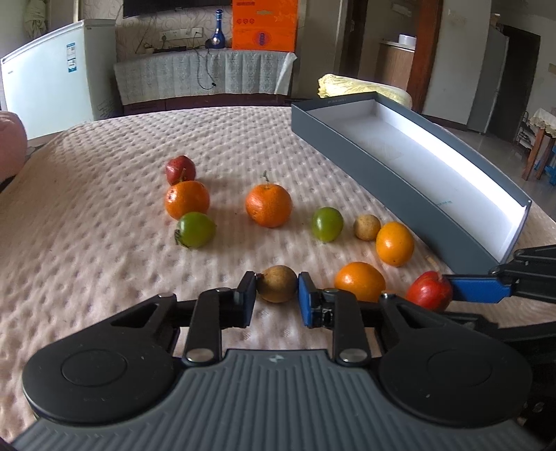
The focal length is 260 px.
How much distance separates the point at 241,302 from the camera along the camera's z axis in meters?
0.112

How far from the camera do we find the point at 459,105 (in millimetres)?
2258

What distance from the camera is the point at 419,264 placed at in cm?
19.8

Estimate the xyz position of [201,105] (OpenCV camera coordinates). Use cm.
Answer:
(-51.9, -76.5, 159.8)

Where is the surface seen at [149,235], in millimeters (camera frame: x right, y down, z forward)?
(-110, 15, 205)

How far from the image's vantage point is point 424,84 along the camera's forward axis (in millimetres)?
2083

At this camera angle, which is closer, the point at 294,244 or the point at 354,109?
the point at 294,244

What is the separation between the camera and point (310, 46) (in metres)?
1.751

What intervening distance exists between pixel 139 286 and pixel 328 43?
7.305 feet

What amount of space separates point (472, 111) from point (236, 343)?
358.0 cm

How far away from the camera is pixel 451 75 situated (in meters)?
2.005

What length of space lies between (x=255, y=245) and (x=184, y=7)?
2.080 meters

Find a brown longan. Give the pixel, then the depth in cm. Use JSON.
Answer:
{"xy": [277, 283], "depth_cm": 14.6}

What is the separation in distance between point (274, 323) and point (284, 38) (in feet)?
5.665

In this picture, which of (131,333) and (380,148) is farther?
(380,148)

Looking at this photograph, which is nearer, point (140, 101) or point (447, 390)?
point (447, 390)

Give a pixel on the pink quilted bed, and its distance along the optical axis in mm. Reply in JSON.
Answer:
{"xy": [104, 222], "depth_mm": 210}

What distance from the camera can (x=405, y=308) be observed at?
8.5 cm

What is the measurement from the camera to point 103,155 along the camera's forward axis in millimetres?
314
